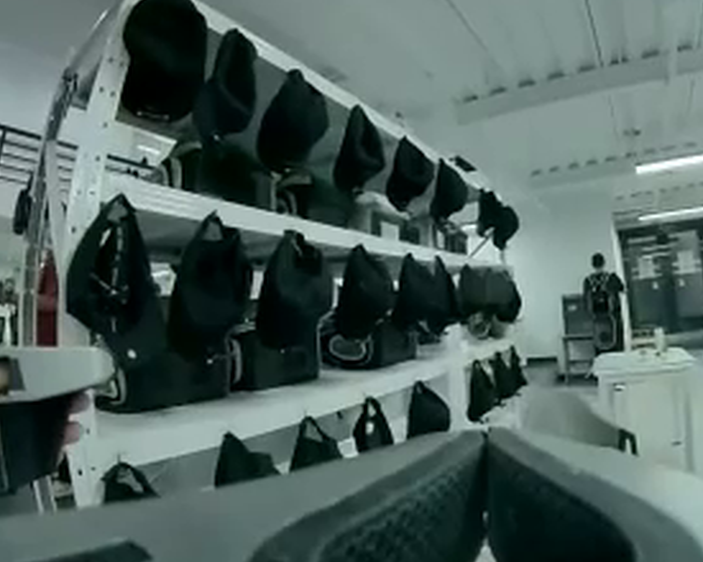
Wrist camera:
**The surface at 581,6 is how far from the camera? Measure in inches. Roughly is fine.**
62

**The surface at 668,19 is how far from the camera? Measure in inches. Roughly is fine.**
54

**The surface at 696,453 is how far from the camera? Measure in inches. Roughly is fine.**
71

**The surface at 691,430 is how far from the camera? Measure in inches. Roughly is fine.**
61

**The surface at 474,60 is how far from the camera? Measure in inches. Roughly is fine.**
88

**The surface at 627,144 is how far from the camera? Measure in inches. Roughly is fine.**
124

